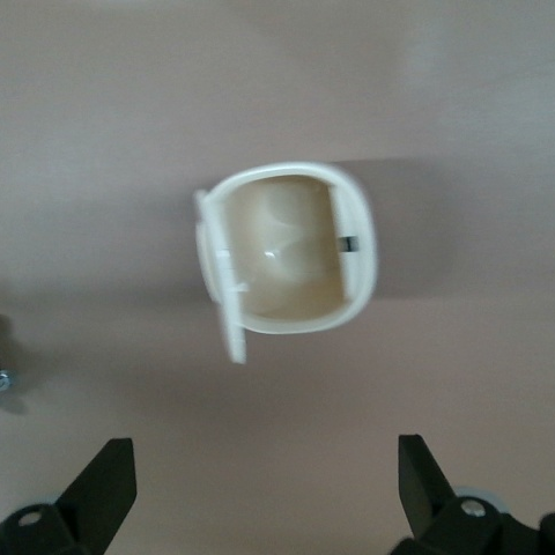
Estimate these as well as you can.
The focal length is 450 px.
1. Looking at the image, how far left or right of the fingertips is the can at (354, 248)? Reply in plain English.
It's 49 mm to the right.
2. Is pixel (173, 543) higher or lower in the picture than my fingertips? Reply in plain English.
Pixel (173, 543) is lower in the picture.
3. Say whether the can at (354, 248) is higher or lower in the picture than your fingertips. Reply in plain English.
In the picture, the can at (354, 248) appears higher than the fingertips.
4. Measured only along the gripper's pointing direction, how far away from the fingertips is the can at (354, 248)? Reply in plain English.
Approx. 180 mm.
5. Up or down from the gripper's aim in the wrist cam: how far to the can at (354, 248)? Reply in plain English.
About 53 mm up.
